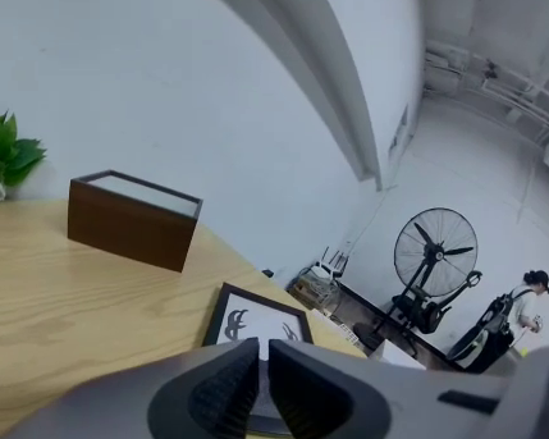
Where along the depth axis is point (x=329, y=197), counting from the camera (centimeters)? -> 158.0 centimeters.
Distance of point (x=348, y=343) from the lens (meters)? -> 0.310 meters.
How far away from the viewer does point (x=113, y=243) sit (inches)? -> 9.9 inches.
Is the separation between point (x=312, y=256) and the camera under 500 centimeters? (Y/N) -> Y.
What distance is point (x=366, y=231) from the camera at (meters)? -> 2.669 meters.
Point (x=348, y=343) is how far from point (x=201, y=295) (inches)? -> 11.2 inches.
